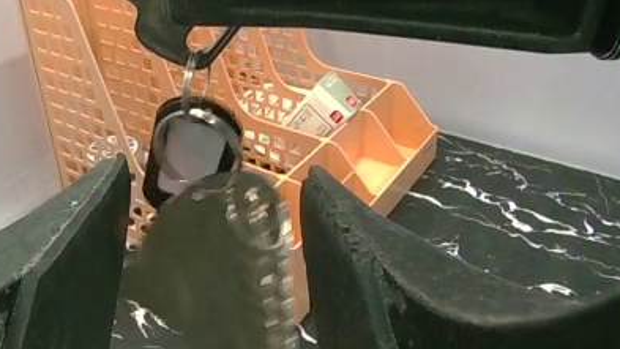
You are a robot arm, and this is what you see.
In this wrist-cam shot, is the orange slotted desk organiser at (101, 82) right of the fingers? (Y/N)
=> N
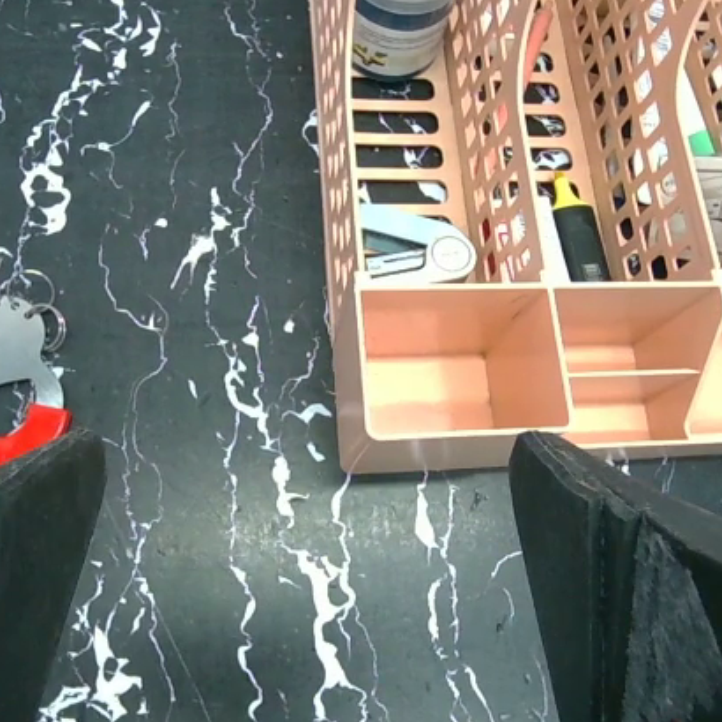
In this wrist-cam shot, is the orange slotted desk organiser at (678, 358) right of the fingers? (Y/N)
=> Y
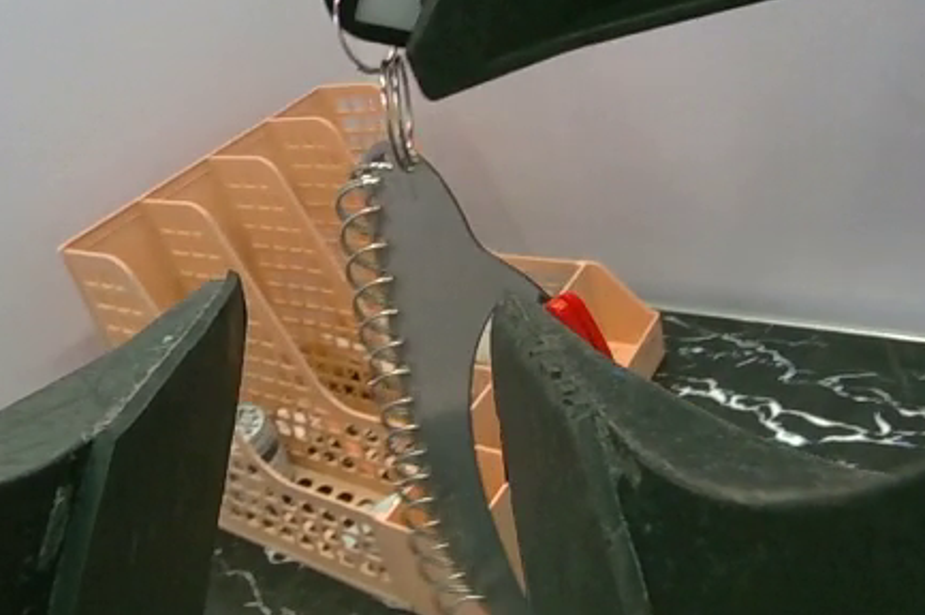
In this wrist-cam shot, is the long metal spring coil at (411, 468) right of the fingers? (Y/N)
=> Y
